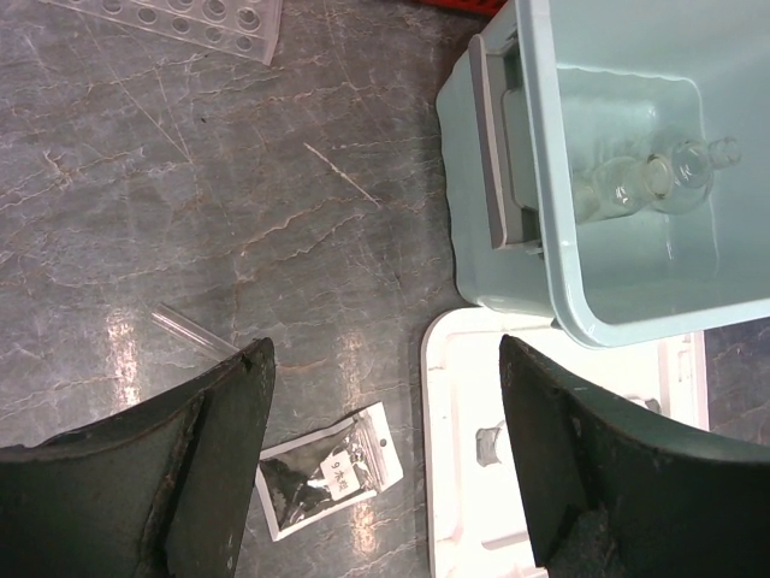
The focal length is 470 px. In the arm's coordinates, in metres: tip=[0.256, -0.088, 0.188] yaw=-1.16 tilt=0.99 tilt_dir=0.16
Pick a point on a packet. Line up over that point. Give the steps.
Packet: pixel (311, 476)
Going straight down, the gripper lands at: (290, 340)
Error right in the picture ≈ 0.015 m
Error up in the picture ≈ -0.091 m
Picture right, in the arm's axes = (cos(yaw), sin(yaw)) = (cos(-1.16), sin(-1.16)) = (0.399, -0.917)
Picture up, in the arm's axes = (-sin(yaw), cos(yaw)) = (0.917, 0.399)
Move = error right × picture right + error up × picture up = 0.015 × (0.399, -0.917) + (-0.091) × (0.917, 0.399) = (-0.077, -0.050) m
New position = tip + move = (0.256, -0.088) + (-0.077, -0.050) = (0.179, -0.138) m
Length of the move = √((-0.077)² + (-0.050)²) = 0.092 m
Already lined up (within 0.02 m)? 0.092 ≥ 0.02, so no
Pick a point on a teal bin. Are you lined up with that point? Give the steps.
Teal bin: pixel (568, 84)
Going straight down, the gripper lands at: (290, 340)
Error right in the picture ≈ 0.217 m
Error up in the picture ≈ 0.207 m
Picture right, in the arm's axes = (cos(yaw), sin(yaw)) = (cos(-1.16), sin(-1.16)) = (0.399, -0.917)
Picture up, in the arm's axes = (-sin(yaw), cos(yaw)) = (0.917, 0.399)
Move = error right × picture right + error up × picture up = 0.217 × (0.399, -0.917) + 0.207 × (0.917, 0.399) = (0.276, -0.116) m
New position = tip + move = (0.256, -0.088) + (0.276, -0.116) = (0.532, -0.204) m
Length of the move = √(0.276² + (-0.116)²) = 0.299 m
Lined up (within 0.02 m)? 0.299 ≥ 0.02, so no
